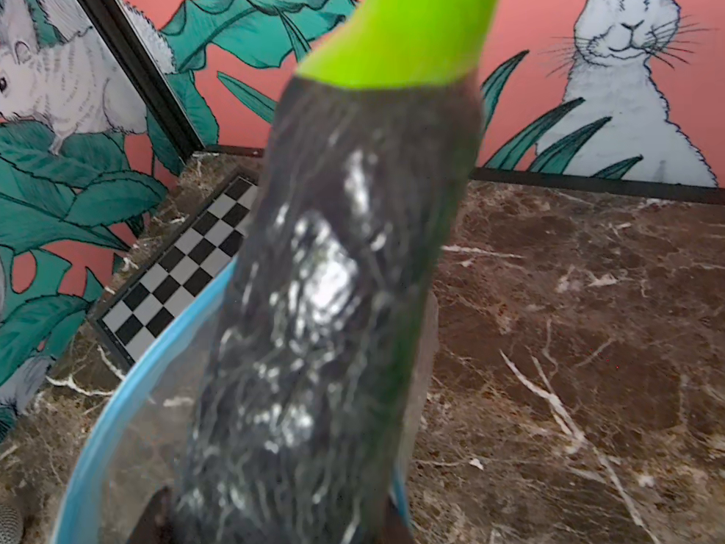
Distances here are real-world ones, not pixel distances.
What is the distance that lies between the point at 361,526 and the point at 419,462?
0.35 metres

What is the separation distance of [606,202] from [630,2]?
157mm

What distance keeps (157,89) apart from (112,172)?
0.411ft

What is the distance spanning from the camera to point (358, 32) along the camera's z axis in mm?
66

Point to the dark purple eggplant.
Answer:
(325,309)

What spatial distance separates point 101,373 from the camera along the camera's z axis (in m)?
0.51

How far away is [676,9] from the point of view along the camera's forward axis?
0.39 m

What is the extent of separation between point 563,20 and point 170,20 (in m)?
0.41

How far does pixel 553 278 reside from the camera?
46.1cm

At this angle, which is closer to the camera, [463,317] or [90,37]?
[463,317]

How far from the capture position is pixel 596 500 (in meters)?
0.37

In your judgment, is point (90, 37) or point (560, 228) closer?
point (560, 228)

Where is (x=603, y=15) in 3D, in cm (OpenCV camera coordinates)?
(17.7, -18.4, 40.7)

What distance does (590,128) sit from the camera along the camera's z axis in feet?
1.60

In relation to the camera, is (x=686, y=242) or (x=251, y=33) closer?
(x=686, y=242)

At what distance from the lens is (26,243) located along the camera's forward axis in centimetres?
51.8

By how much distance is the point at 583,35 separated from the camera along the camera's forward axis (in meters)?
0.42

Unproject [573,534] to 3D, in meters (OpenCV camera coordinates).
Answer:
(0.128, 0.155, 0.366)
